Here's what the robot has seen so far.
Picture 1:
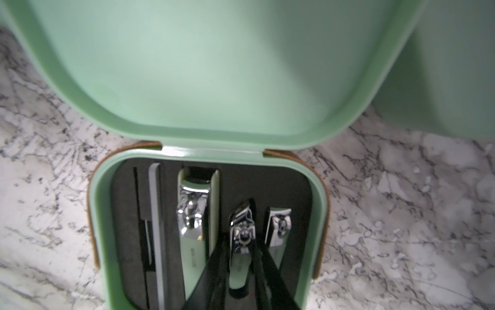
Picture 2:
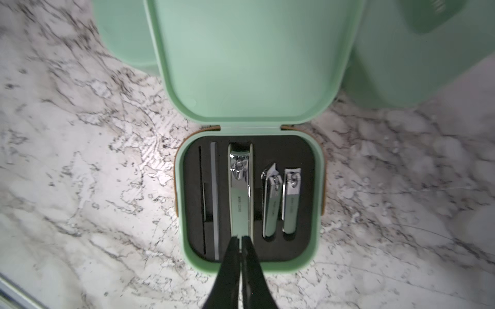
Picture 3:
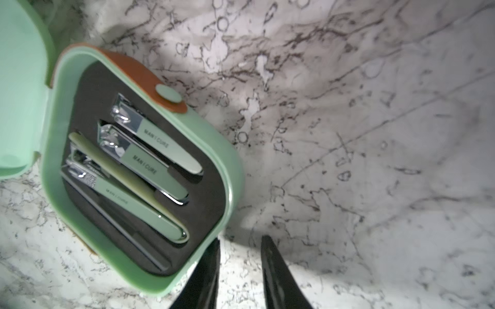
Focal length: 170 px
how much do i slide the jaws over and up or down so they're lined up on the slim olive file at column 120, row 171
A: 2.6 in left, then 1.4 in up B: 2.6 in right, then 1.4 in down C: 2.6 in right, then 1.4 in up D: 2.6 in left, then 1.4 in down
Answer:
A
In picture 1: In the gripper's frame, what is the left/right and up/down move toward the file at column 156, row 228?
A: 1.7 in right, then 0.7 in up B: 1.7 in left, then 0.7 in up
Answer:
B
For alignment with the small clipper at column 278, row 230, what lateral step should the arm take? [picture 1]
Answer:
0.7 in right.
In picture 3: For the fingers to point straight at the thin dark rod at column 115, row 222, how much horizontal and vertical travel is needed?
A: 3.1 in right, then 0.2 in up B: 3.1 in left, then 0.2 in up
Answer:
B
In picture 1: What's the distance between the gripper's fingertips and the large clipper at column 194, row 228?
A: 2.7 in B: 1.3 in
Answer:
B
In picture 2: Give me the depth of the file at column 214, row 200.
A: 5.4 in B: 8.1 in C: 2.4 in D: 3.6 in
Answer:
A
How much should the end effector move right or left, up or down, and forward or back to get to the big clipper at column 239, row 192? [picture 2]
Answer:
0.1 in left, then 0.0 in up, then 1.7 in forward.
